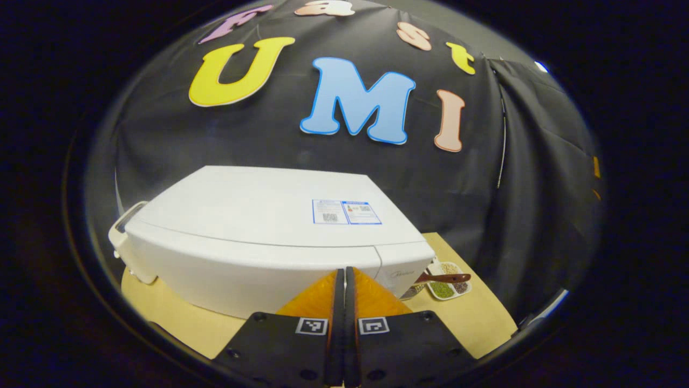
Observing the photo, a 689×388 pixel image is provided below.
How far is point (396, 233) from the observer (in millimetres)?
204

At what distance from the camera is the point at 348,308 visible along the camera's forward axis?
80 mm

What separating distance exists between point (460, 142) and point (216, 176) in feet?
2.811

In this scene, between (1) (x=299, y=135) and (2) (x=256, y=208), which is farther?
(1) (x=299, y=135)

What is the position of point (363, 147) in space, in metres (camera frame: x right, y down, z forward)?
(0.062, -0.172, 0.543)

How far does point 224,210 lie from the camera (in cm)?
18.5

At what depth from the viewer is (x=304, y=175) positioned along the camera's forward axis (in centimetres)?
35.4

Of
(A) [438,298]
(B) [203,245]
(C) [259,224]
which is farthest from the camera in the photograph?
(A) [438,298]

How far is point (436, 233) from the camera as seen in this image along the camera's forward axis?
692mm

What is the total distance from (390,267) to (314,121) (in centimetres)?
47.9

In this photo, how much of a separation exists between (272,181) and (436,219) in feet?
2.308

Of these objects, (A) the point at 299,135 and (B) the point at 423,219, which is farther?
(B) the point at 423,219

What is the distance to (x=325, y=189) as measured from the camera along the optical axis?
297 millimetres

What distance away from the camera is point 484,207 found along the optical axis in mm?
697

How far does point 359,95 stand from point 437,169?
0.439 metres

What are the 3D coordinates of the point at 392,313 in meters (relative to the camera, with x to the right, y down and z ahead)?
(0.027, 0.077, 0.073)

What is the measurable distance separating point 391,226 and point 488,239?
2.817ft

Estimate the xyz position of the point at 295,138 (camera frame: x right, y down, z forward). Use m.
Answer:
(-0.148, -0.190, 0.484)

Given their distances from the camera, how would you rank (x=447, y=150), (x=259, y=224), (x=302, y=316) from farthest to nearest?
(x=447, y=150) → (x=259, y=224) → (x=302, y=316)

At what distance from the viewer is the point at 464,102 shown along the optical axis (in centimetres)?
53.3

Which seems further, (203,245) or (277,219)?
(277,219)

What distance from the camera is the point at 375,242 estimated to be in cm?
18.2

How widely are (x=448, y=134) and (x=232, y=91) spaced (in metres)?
0.787
